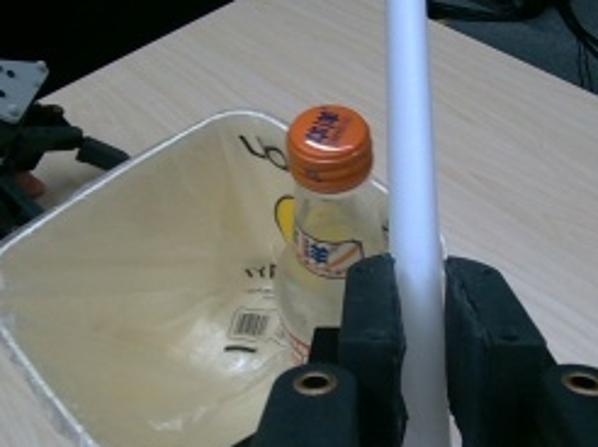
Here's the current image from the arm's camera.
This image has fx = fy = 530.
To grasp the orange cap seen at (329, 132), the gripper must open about 2.6 cm.
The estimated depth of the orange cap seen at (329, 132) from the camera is 16.7 cm.
